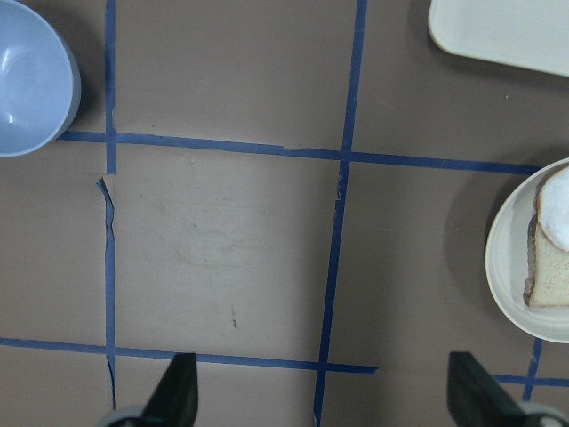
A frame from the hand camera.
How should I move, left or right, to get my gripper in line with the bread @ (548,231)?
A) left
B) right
B

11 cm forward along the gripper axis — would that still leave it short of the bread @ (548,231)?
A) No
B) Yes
B

